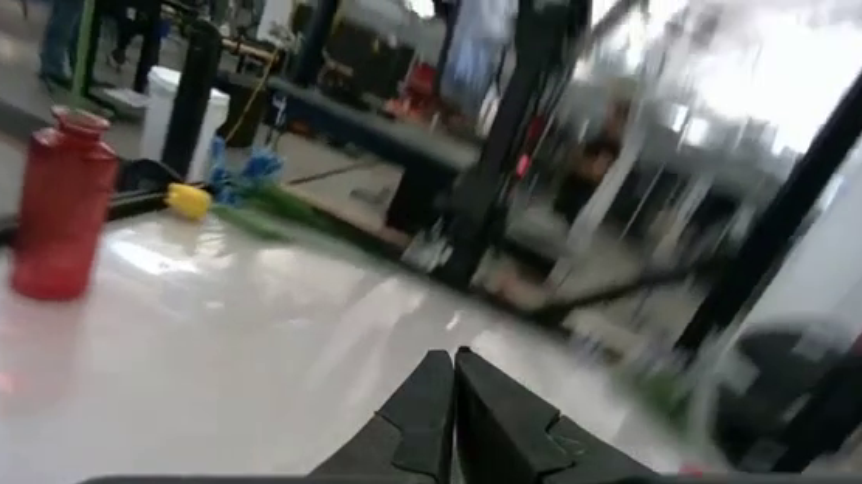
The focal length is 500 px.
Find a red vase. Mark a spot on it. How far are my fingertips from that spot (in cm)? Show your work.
Where the fingertips would meet: at (455, 371), depth: about 11.0 cm
Red vase: at (72, 163), depth: about 33.7 cm
Ahead = object depth - fingertip depth = 33.7 - 11.0 = 22.7 cm
Right of the fingertips: about -23.8 cm
Down from the fingertips: about -10.0 cm
Straight-line distance = sqrt(ahead^2 + right^2 + down^2) = sqrt(22.7^2 + (-23.8)^2 + (-10.0)^2) = 34.4 cm
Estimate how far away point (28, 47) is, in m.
4.501
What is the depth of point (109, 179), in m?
0.359
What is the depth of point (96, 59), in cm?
409.7
